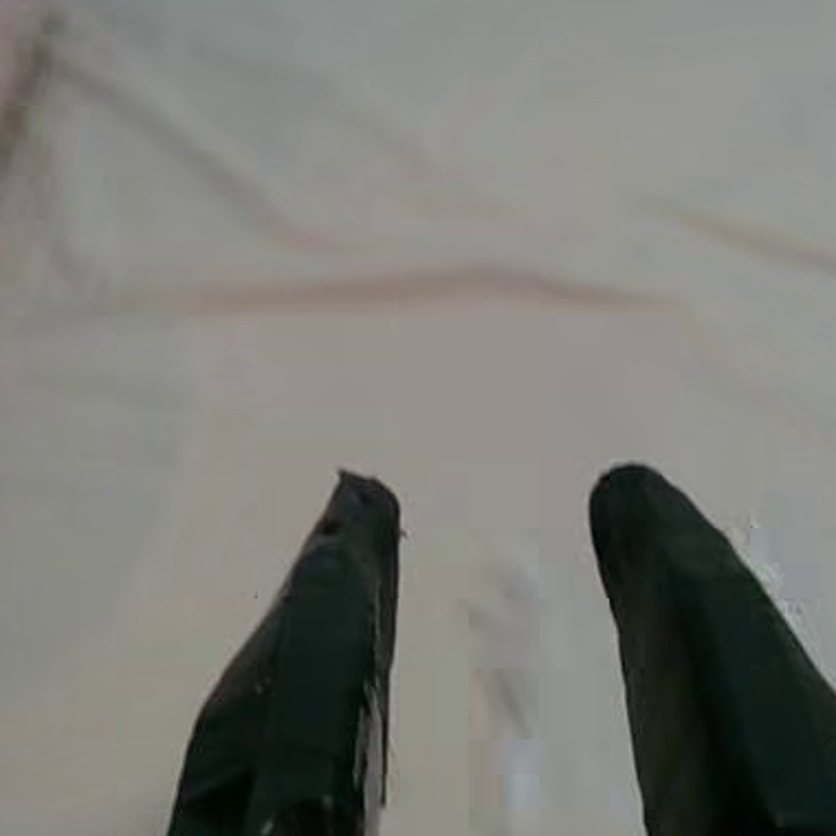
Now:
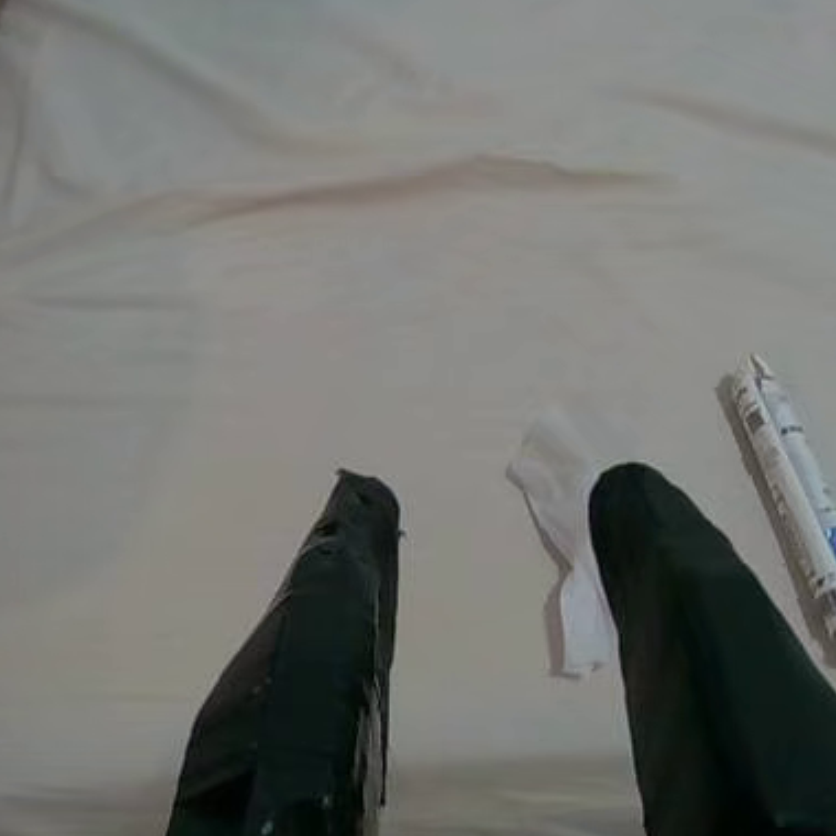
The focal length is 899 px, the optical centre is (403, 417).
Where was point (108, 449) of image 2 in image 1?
[77, 547]
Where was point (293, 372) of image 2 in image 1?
[274, 480]
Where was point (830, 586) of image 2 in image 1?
hidden
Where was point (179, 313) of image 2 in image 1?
[166, 407]
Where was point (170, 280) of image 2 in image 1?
[162, 372]
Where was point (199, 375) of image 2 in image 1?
[178, 475]
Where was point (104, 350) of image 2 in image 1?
[87, 441]
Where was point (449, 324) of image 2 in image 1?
[439, 441]
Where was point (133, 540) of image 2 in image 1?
[89, 647]
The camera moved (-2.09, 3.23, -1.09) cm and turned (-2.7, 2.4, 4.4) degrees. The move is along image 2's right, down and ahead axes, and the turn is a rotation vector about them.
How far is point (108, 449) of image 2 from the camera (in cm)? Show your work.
In image 1: (77, 547)
Lens distortion: small
Without the rotation = (77, 547) rotated by (2.7, -2.4, -4.4) degrees = (45, 532)
Parallax in y = 532 - 449 = 83 px
Pixels from centre = 532 - 417 = 115 px
Depth = (focal length × move down - pixels from centre × move ahead) / parallax = (899 × 3.23 - 115 × (-1.09)) / 83 = (2903.77 - (-125.35)) / 83 = 3029.12 / 83 = 36.5 cm
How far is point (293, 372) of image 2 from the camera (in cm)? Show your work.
In image 1: (274, 480)
Lens distortion: small
Without the rotation = (274, 480) rotated by (2.7, -2.4, -4.4) degrees = (239, 449)
Parallax in y = 449 - 372 = 77 px
Pixels from centre = 449 - 417 = 32 px
Depth = (focal length × move down - pixels from centre × move ahead) / parallax = (899 × 3.23 - 32 × (-1.09)) / 77 = (2903.77 - (-34.88)) / 77 = 2938.65 / 77 = 38.2 cm
